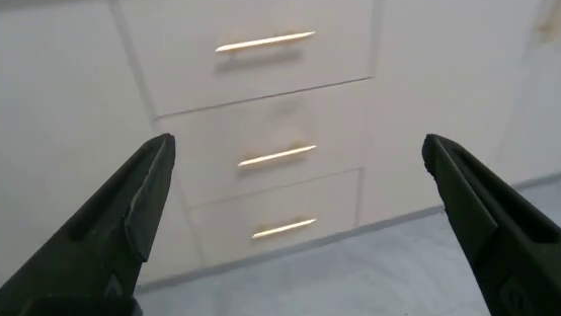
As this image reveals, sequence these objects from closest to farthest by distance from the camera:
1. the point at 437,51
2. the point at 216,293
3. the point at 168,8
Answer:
the point at 168,8 < the point at 437,51 < the point at 216,293

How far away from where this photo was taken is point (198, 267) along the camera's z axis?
762mm

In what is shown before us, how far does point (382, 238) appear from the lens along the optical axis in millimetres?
946

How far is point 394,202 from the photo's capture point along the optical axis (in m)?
0.83

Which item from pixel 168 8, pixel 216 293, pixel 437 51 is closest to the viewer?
pixel 168 8

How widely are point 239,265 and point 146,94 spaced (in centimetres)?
55.0

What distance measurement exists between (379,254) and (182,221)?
1.786 feet

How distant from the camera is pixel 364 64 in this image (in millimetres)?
567

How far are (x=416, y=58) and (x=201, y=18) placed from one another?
38.2 cm

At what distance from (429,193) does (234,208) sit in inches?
20.23

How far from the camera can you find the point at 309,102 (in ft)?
1.91

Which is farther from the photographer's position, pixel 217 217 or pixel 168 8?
pixel 217 217

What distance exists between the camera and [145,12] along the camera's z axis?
16.71 inches

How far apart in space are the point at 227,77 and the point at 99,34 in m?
0.18

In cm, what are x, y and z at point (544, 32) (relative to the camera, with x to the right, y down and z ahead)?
(51.9, -24.6, 64.3)

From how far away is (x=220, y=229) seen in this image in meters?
0.70

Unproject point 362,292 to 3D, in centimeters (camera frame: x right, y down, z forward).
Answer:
(20.4, 33.6, 83.5)

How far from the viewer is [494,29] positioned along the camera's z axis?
0.60 metres

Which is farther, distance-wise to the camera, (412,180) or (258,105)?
(412,180)

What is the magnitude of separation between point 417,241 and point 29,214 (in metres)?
0.91

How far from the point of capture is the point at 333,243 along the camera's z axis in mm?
931

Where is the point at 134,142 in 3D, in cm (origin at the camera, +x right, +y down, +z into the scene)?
(-23.7, -2.6, 53.3)
